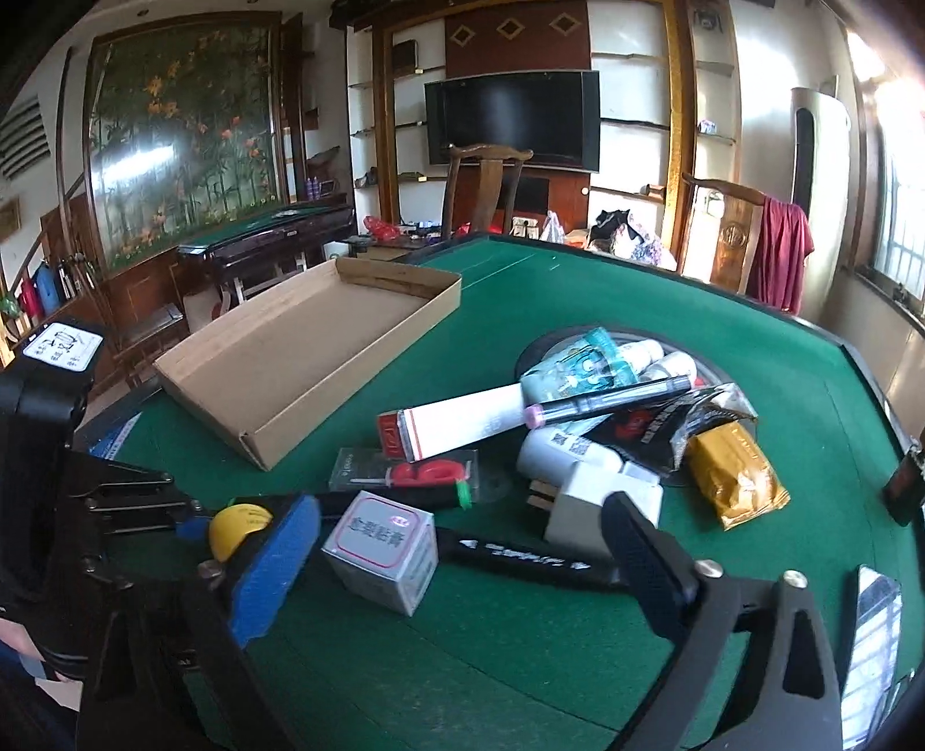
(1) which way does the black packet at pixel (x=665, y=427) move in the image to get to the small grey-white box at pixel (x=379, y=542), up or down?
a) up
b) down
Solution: b) down
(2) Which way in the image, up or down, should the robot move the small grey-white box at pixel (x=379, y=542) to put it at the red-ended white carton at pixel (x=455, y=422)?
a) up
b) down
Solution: a) up
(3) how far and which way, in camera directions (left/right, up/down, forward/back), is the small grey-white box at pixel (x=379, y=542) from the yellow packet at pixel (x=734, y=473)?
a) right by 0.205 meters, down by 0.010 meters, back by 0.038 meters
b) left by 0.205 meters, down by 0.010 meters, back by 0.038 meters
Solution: b) left by 0.205 meters, down by 0.010 meters, back by 0.038 meters
